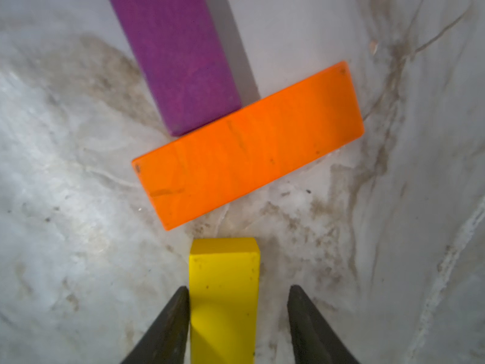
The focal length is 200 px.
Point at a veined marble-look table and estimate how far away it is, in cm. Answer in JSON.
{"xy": [47, 220], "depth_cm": 8.6}
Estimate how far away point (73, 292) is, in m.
0.093
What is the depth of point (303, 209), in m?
0.101
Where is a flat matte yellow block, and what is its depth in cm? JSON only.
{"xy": [224, 284], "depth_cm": 8.4}
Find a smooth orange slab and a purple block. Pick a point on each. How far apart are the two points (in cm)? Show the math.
Smooth orange slab: pixel (247, 145), depth: about 7.8 cm
Purple block: pixel (180, 63), depth: about 7.0 cm
Offset across the image: about 3.4 cm
Depth offset = 7.8 - 7.0 = 0.8 cm
Distance = sqrt(offset across the image^2 + depth offset^2) = sqrt(3.4^2 + 0.8^2) = 3.5 cm
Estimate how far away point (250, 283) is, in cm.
8.6
